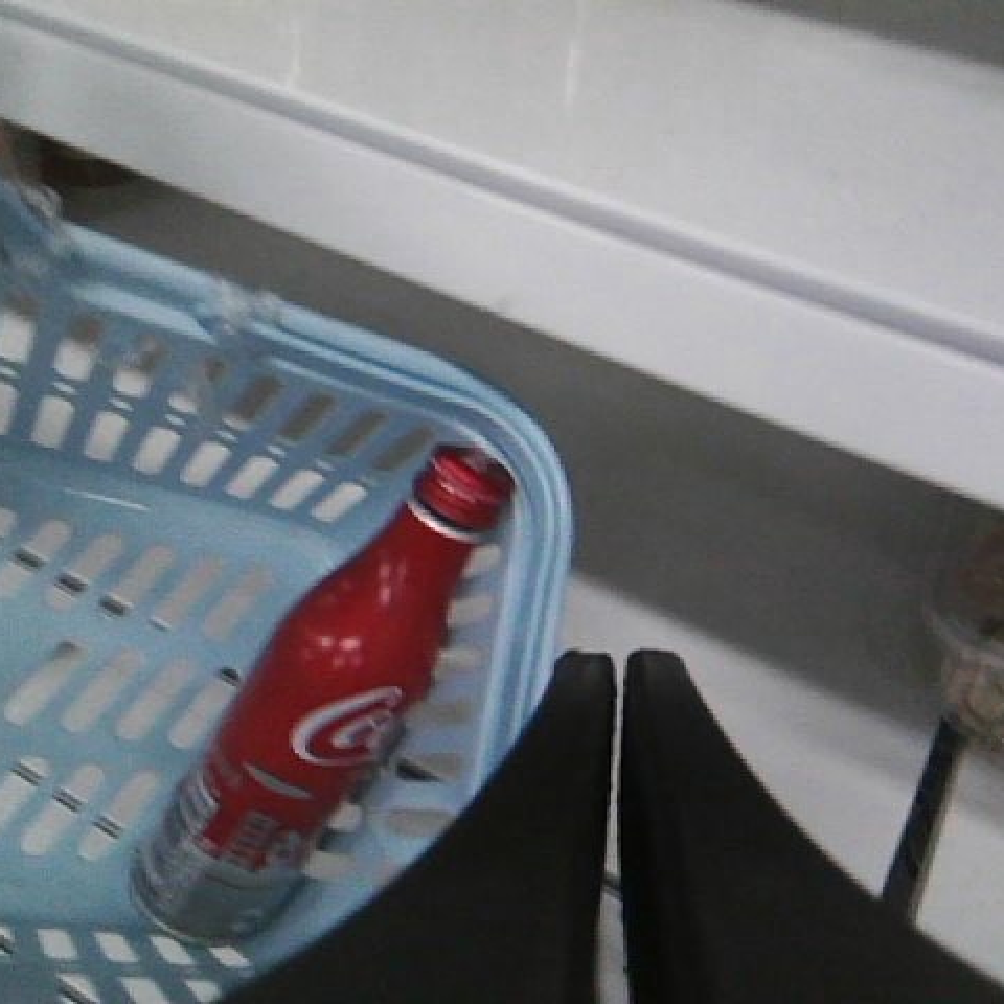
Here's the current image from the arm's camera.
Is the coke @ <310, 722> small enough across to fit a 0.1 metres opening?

Yes.

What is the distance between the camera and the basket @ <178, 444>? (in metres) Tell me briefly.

Roughly 0.376 metres.

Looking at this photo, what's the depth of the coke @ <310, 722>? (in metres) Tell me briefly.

Roughly 0.323 metres from the viewpoint.

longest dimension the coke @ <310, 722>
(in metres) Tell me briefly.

Probably 0.191 metres.

